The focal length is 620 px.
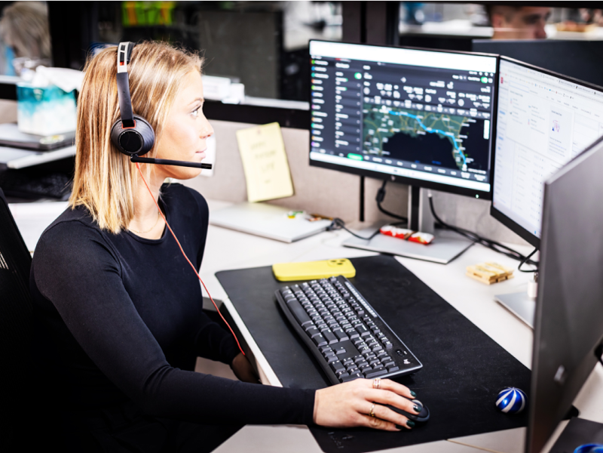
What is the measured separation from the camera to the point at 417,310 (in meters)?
1.12

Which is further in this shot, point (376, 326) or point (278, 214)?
point (278, 214)

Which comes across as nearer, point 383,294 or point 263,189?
point 383,294

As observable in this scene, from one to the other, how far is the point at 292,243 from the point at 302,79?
2.37 metres

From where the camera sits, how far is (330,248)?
145 centimetres

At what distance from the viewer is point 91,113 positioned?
102 centimetres

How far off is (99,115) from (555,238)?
29.3 inches

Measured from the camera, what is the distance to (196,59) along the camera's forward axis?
3.61 ft

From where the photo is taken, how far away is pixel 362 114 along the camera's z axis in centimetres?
144

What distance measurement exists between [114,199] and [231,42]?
268cm

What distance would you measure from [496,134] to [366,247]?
38 centimetres

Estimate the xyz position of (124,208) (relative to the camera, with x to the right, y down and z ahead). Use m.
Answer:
(-0.29, -0.03, 1.04)

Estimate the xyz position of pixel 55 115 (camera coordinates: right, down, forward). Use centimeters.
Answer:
(-73, -33, 186)

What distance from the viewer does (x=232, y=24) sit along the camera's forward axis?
3497mm

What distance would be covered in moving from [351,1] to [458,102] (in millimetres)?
437

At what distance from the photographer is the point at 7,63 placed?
2569 millimetres

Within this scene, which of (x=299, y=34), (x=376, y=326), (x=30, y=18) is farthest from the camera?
(x=299, y=34)

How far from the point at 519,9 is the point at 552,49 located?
34.7 inches

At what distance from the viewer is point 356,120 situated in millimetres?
1452

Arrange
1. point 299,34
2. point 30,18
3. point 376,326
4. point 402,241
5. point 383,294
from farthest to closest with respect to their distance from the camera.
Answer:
1. point 299,34
2. point 30,18
3. point 402,241
4. point 383,294
5. point 376,326

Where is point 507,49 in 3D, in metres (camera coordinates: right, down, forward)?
(0.46, -0.40, 1.40)

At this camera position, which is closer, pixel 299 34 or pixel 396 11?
pixel 396 11

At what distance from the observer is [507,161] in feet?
3.99
